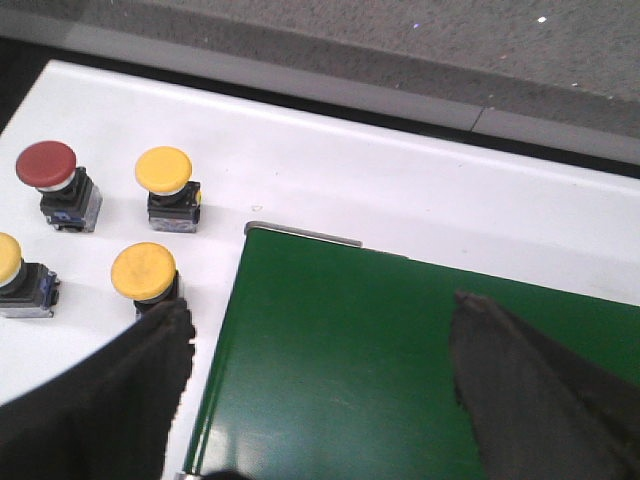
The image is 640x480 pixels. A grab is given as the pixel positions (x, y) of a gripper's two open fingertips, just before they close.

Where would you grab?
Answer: [[128, 201], [209, 180]]

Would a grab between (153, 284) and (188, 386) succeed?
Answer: No

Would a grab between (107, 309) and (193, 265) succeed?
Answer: Yes

